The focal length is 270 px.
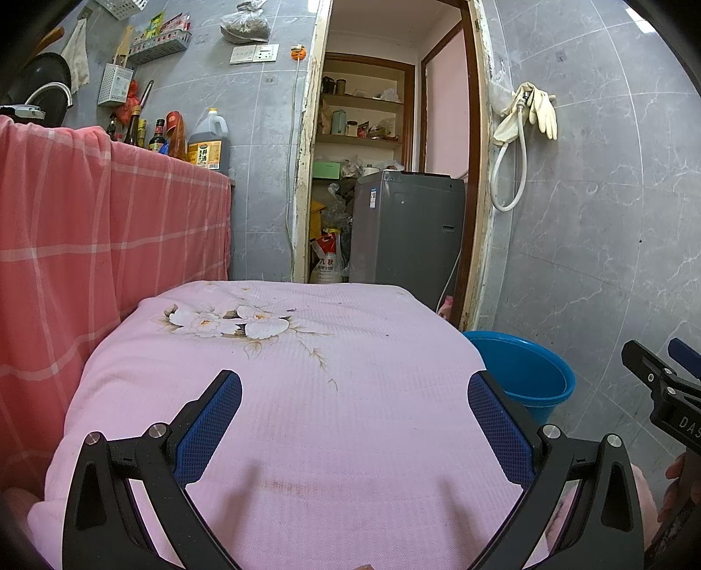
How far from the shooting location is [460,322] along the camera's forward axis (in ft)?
3.663

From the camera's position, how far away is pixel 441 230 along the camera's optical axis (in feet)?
4.329

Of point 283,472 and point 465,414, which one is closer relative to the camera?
point 283,472

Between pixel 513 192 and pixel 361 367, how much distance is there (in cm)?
104.9

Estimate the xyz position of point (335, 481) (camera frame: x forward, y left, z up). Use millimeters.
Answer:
(127, 9, -105)

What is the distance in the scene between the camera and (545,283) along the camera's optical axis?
30.34 inches

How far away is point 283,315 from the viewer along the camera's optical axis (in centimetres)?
34.1

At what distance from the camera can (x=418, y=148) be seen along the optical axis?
1862mm

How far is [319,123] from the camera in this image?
5.876 ft

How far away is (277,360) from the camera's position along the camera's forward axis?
229 mm

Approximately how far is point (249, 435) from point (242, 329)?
5.94 inches

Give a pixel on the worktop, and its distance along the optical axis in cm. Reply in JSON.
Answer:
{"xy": [306, 394], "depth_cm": 19.5}

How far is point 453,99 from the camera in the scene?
1.298m

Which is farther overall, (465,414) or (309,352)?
(309,352)

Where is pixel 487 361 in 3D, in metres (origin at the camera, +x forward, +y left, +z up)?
(0.540, -0.306, -0.147)

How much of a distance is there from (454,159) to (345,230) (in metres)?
0.877

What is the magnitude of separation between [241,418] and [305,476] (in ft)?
0.216

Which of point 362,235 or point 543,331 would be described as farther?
point 362,235
